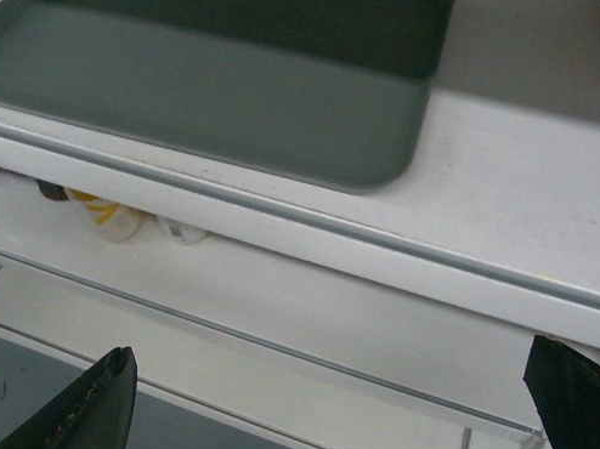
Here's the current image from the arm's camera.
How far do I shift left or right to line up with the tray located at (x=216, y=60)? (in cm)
Around 6.8 centimeters to the left.
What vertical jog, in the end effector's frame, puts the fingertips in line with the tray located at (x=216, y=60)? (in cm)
Shift 1.0 centimeters up to line up.
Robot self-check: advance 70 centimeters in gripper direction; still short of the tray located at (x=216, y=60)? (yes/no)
no
